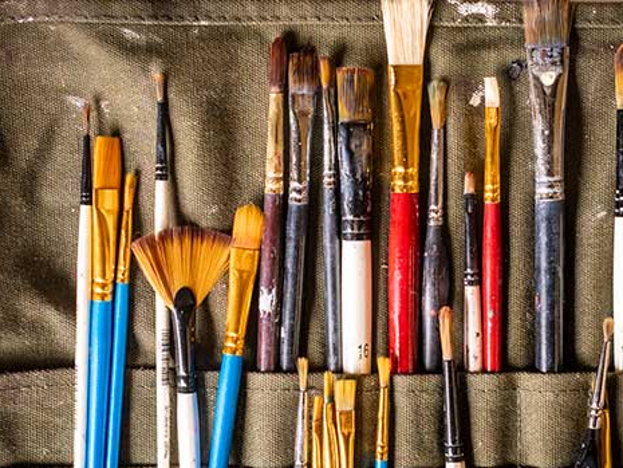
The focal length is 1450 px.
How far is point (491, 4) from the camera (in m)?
0.558
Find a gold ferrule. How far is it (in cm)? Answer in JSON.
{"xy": [405, 125], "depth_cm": 55.2}
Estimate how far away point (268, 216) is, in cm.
55.1
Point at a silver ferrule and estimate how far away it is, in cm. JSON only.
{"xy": [548, 115], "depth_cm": 55.2}
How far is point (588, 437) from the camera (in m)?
0.546
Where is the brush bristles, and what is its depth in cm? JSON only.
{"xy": [182, 260], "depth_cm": 54.7}
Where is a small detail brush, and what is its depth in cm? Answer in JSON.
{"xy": [436, 229], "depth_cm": 55.3}
